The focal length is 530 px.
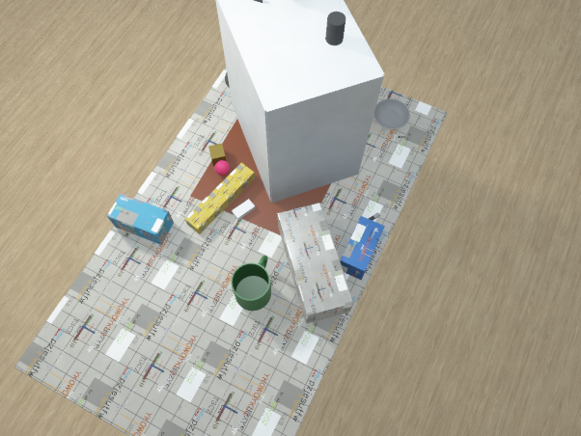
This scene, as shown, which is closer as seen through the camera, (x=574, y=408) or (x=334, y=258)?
(x=334, y=258)

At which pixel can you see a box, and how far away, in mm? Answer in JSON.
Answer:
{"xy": [141, 218], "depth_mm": 1250}

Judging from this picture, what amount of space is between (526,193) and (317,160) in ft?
4.604

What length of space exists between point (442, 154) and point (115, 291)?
1605 mm

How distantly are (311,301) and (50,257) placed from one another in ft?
4.620

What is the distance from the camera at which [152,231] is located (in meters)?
1.237

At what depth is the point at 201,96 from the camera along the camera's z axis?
245.2 centimetres

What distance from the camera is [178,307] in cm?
123.4

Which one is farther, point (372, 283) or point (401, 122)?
point (372, 283)

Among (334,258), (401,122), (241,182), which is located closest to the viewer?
(334,258)

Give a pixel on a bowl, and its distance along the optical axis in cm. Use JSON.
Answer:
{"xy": [392, 114], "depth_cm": 145.1}

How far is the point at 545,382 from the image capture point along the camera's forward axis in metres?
1.946

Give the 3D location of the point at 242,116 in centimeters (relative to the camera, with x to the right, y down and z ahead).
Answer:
(-12.0, -25.7, 132.4)

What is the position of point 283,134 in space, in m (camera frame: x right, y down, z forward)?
(-0.015, -0.170, 1.072)

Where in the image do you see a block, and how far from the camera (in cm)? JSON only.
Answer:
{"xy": [243, 209], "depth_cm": 131.9}

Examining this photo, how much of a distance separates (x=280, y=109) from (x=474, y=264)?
1.425 m

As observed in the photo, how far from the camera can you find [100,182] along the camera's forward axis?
2268 mm

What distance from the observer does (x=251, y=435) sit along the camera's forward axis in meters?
1.124

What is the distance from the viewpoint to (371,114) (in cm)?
112.7

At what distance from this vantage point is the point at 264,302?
1207 mm
